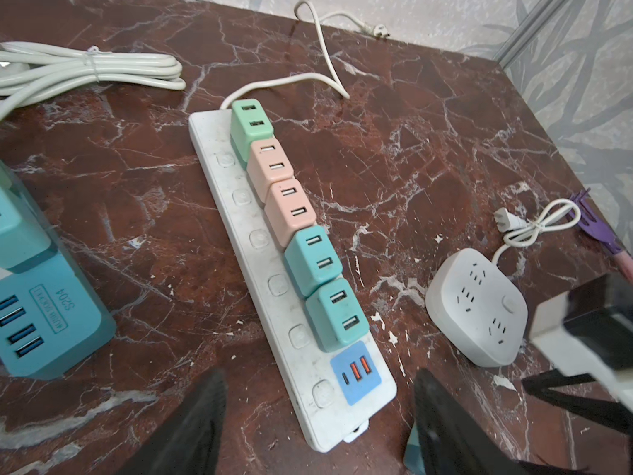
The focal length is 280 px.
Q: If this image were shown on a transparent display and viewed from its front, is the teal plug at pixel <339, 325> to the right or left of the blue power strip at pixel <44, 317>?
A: right
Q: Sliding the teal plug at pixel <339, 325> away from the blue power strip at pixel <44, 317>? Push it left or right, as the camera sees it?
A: right
